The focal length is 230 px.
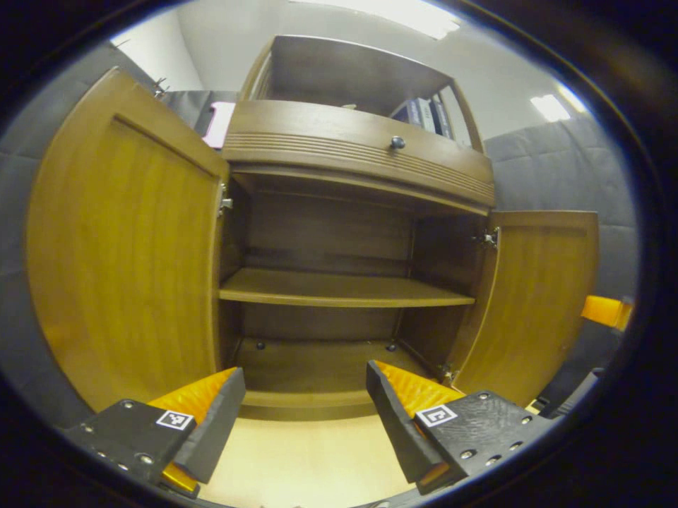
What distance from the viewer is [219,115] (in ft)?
2.258

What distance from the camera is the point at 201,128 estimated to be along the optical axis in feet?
2.207

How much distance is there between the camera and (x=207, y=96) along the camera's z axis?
2.086ft

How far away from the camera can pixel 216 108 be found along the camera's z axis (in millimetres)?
678

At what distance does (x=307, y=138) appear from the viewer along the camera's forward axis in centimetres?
25.9
